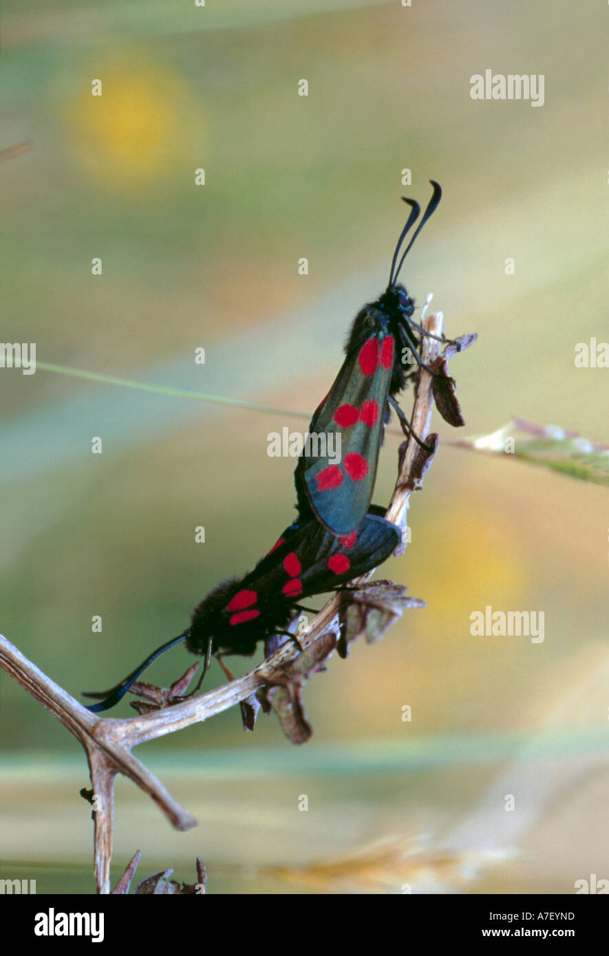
Operator: Along whichever side is longest, how long is the burnet moth @ (363,397)?
Robot: Based on the photo, the length of the burnet moth @ (363,397) is estimated at 2.7 centimetres.
Operator: In this picture, how far from the camera is the burnet moth @ (363,397)?
Robot: The distance from the camera to the burnet moth @ (363,397) comes out to 8.1 centimetres.
Operator: Work out how far the withered leaf fragment @ (294,688) is from the camera's viewpoint.
Robot: The withered leaf fragment @ (294,688) is at a depth of 7.0 centimetres.
